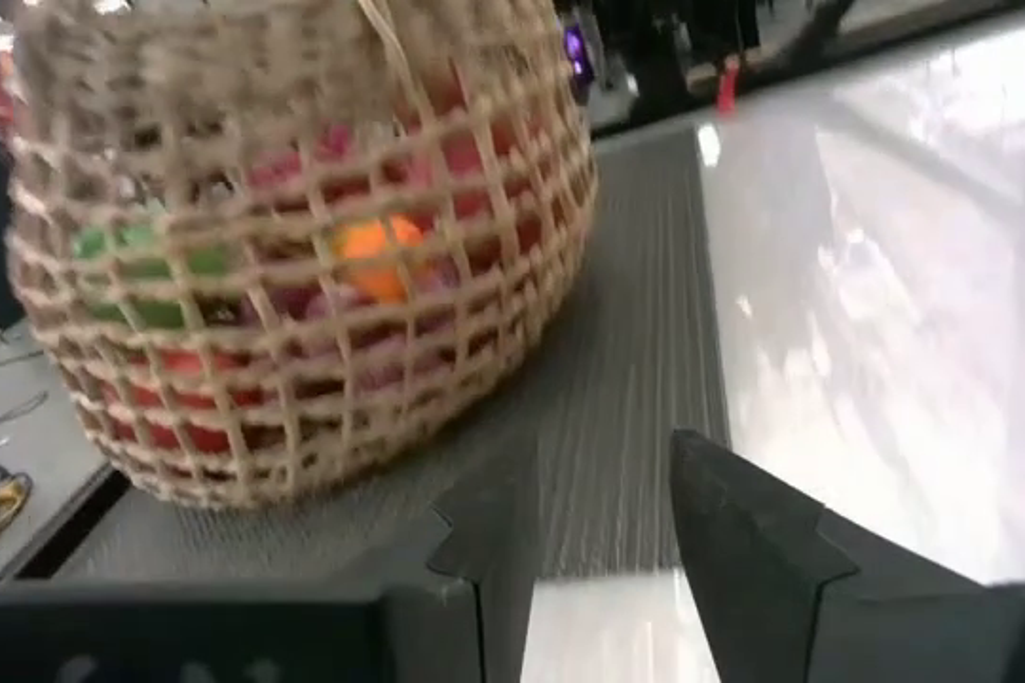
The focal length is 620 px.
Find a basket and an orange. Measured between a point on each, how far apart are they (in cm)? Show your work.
Basket: pixel (306, 171), depth ≈ 23.0 cm
Orange: pixel (361, 238), depth ≈ 24.2 cm
Offset across the image ≈ 2.8 cm
Depth offset = 24.2 − 23.0 = 1.2 cm
Total distance = √(offset across the image² + depth offset²) = √(2.8² + 1.2²) = 3.0 cm
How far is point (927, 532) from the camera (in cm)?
20.1
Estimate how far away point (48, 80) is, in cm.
22.1
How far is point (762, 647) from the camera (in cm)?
7.0
